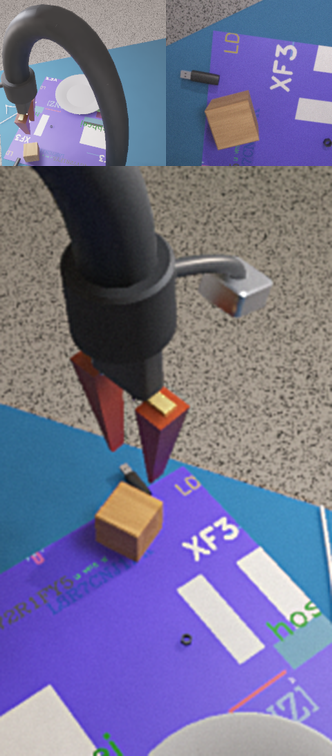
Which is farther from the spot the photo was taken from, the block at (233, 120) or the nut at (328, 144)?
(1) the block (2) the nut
2
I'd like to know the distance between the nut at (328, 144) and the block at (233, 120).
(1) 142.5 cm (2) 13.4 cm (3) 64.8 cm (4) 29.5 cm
2
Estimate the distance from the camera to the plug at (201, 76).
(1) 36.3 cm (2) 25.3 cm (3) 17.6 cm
2
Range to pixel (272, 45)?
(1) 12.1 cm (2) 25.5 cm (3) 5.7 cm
2
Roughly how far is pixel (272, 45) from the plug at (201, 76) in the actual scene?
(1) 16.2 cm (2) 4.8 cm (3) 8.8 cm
3
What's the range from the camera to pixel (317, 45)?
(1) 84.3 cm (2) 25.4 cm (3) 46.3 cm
2
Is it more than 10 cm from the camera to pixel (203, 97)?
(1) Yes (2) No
1
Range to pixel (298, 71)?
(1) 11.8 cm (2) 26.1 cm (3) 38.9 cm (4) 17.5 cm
2
